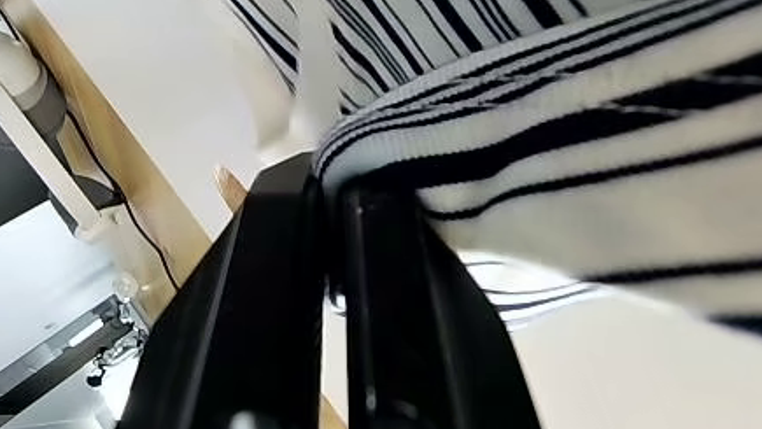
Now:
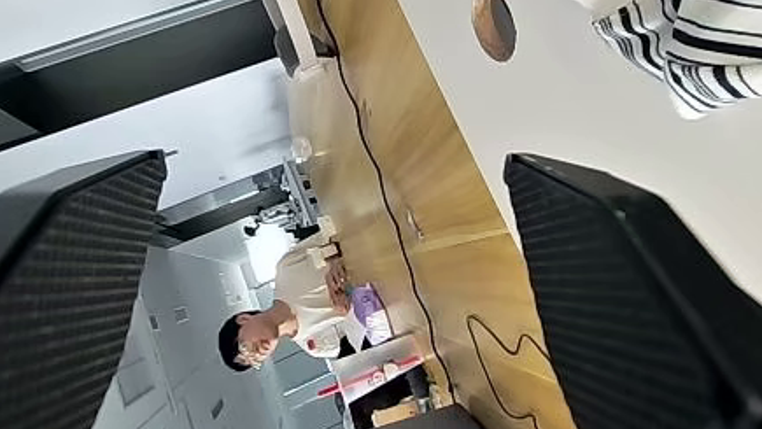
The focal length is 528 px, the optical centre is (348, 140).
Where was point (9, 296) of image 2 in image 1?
on the gripper
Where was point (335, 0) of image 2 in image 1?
[103, 144]
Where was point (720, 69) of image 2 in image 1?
moved
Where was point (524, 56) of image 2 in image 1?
hidden
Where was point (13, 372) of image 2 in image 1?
on the gripper
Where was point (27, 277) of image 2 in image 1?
on the gripper
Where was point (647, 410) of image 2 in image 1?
on the gripper
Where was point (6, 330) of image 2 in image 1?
on the gripper
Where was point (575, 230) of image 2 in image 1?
on the gripper
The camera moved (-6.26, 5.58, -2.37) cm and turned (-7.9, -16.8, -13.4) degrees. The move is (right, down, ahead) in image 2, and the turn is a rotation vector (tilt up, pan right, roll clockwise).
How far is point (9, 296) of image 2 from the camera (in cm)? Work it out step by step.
Same point in image 1: it moves with the camera, so can't triangulate
Depth by eye ≈ 5.8 cm
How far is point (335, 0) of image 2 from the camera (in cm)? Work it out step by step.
Same point in image 1: (103, 144)
Lens distortion: small
With the camera's turn undone = (103, 144) rotated by (7.9, 16.8, 13.4) degrees = (283, 38)
Shift in x = 283 - 335 = -52 px
Pixels from centre = 283 - 348 = -65 px
Depth = (focal length × move right - pixels from centre × move ahead) / shift = (528 × (-6.26) - (-65) × (-2.37)) / (-52) = (-3305.28 - 154.05) / (-52) = -3459.33 / (-52) = 66.5 cm
